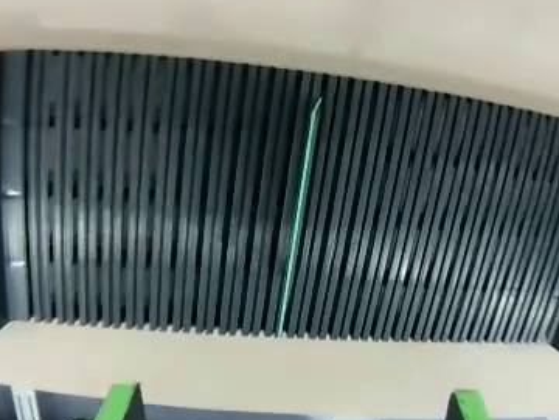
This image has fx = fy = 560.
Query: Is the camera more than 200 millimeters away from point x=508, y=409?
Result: yes
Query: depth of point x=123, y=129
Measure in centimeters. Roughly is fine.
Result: ~32 centimeters
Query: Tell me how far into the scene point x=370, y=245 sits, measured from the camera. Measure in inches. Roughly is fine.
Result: ~14 inches
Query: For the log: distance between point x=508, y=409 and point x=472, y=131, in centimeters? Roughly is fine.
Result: ~28 centimeters
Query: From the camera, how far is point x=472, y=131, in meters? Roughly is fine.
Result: ~0.35 meters
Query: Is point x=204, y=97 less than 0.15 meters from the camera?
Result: no
